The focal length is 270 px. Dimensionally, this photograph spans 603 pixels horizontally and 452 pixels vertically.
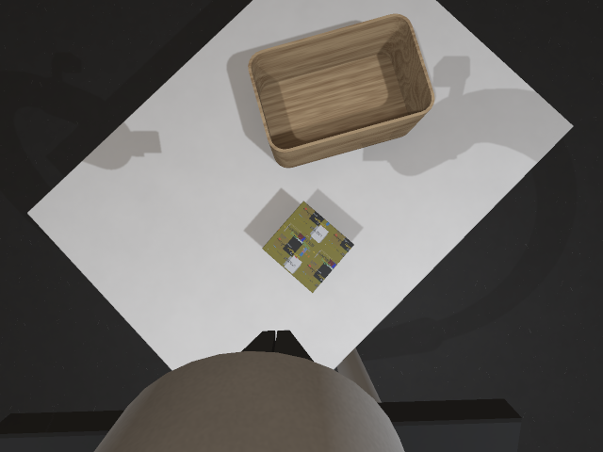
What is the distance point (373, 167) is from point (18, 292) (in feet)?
4.84

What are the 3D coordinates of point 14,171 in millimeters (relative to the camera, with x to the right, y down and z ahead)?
(-1200, -227, 1129)

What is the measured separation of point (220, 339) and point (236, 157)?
0.980 feet

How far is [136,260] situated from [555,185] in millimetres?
1470

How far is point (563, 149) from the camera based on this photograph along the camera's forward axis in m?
1.10

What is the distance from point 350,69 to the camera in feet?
1.49

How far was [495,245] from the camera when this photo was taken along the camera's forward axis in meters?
1.08

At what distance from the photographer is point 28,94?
45.20 inches

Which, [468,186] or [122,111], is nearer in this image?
[468,186]

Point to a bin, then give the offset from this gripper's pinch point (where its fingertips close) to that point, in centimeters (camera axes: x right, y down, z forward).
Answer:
(341, 89), offset (7.7, -27.2, 34.6)

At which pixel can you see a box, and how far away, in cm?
(308, 247), 37.9 cm

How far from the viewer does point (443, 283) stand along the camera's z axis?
3.536ft

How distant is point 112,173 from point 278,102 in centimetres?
30.3

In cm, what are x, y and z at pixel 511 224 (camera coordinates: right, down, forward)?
(84.4, -0.6, 108.8)

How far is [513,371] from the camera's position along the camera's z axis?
1054 millimetres

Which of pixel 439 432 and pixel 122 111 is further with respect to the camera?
pixel 122 111

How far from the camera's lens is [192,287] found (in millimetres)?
441

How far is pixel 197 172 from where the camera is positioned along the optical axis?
1.482 ft
